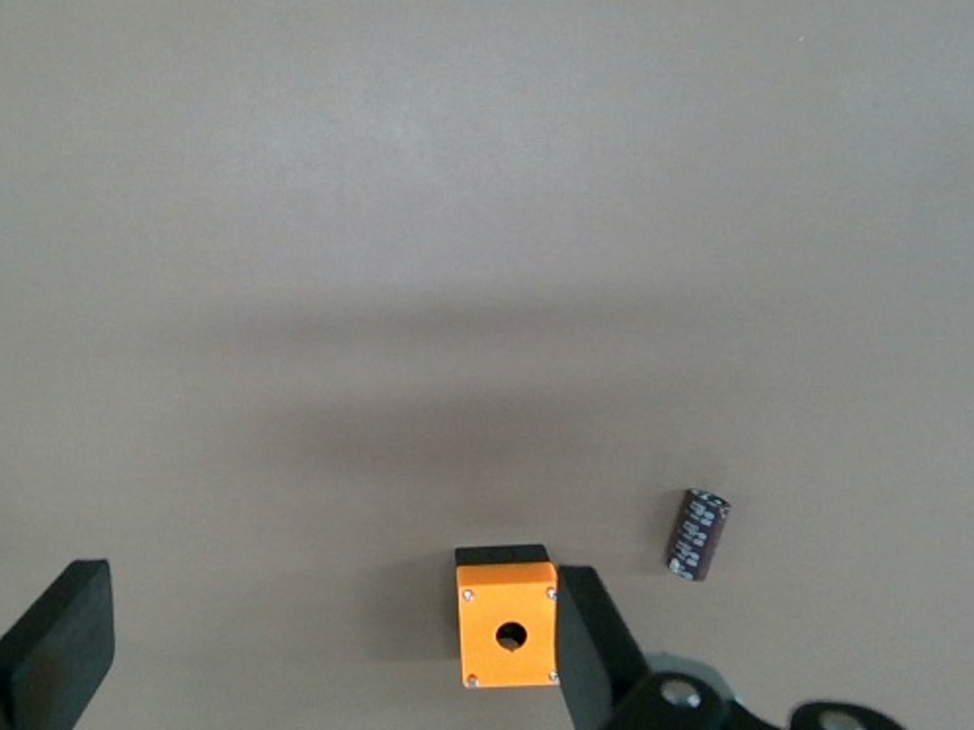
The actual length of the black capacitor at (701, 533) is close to 0.066 metres.
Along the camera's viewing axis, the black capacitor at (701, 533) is 0.553 metres out.
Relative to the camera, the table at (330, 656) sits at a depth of 0.602 metres.
